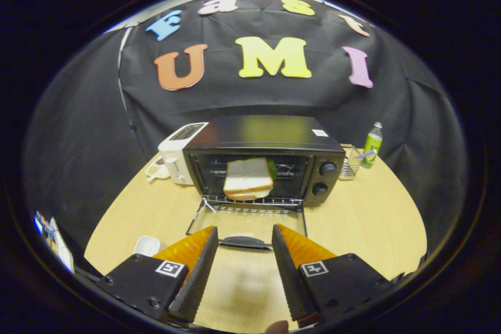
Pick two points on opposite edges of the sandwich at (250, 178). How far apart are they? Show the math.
Physical size ≈ 10.2 cm
Edge pixels: (223, 183), (270, 176)
Size in pixels = √((270 − 223)² + (183 − 176)²) = 48 px
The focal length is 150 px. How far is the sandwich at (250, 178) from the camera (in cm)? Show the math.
Depth = focal length × physical size / size in pixels = 150 × 10.2 / 48 = 31.9 cm
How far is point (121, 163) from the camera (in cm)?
70.3
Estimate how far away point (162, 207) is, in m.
0.376
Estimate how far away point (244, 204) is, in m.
0.370
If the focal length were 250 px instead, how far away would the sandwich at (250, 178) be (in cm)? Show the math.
Depth = focal length × physical size / size in pixels = 250 × 10.2 / 48 = 53.1 cm
